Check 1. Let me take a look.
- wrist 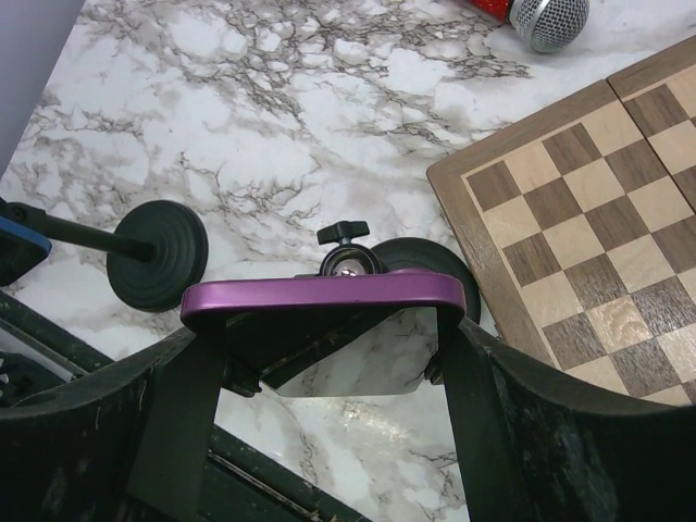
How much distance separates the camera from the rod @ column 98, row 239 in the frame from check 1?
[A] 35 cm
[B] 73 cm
[A]
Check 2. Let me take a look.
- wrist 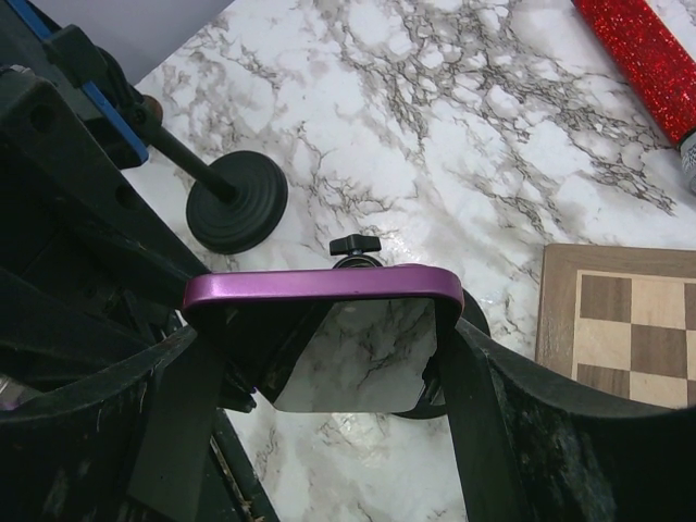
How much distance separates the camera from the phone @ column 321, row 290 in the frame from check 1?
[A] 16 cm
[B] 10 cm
[B]
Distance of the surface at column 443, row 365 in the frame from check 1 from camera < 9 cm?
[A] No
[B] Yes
[A]
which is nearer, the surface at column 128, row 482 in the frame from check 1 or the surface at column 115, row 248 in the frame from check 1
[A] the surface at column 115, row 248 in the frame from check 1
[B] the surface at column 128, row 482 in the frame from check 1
[B]
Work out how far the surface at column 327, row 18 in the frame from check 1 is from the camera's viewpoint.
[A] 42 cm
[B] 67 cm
[A]
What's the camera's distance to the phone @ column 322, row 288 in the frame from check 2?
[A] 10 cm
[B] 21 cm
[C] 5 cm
[A]
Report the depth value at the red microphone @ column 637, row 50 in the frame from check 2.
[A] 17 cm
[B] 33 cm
[B]
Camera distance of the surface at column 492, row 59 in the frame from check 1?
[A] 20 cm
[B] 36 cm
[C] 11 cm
[B]
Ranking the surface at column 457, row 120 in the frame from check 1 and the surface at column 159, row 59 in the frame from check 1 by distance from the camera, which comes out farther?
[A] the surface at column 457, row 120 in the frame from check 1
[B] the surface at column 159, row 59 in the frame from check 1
[B]
